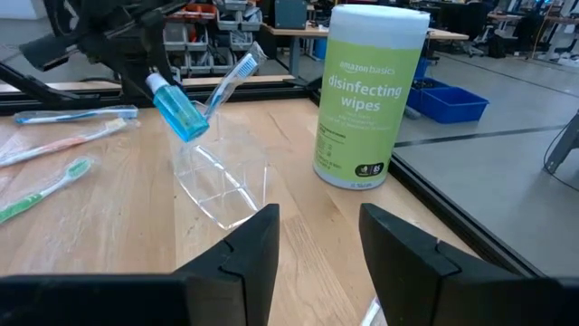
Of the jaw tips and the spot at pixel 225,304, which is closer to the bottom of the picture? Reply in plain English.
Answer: The spot at pixel 225,304 is nearer the bottom of the picture than the jaw tips.
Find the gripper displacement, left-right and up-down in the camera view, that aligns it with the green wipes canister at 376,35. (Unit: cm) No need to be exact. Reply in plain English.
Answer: Just 7 centimetres to the right and 7 centimetres up.
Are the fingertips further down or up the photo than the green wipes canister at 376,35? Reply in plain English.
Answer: The fingertips are further down in the photo.
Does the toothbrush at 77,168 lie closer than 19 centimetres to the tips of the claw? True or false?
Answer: False
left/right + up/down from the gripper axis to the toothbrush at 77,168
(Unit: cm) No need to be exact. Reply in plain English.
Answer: To center the toothbrush at 77,168 on the tool axis, the gripper moves 28 centimetres to the left and 8 centimetres down.
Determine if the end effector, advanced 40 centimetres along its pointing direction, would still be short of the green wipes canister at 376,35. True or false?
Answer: False
